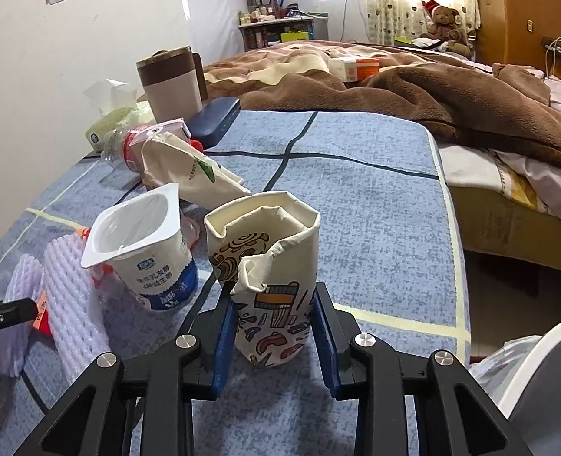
Between point (86, 355) and point (471, 154), the one more in the foreground is point (86, 355).
Point (392, 212) appears at a camera distance of 8 inches.
In camera coordinates, point (105, 182) has a depth of 12 inches.
In camera coordinates, point (330, 66) has a depth of 26 inches.
Point (308, 364) is at a depth of 5 inches.
The 3D distance between point (298, 18) and point (308, 364) comes to 96 inches.
